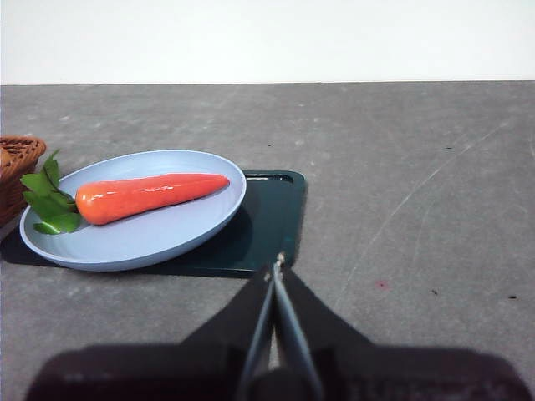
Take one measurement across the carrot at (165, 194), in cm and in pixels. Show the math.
Real size ≈ 12.8 cm
Endpoints: (77, 205), (218, 189)
Size in the image = sqrt((218 - 77)^2 + (205 - 189)^2) = 142 px
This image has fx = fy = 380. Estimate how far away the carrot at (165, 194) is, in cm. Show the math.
Depth = focal length * real size / size in the image = 380 * 12.8 / 142 = 34.3 cm
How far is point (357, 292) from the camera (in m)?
0.282
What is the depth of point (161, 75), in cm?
78.5
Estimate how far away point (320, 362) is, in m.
0.066
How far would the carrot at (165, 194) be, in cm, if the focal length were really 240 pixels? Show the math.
Depth = focal length * real size / size in the image = 240 * 12.8 / 142 = 21.6 cm
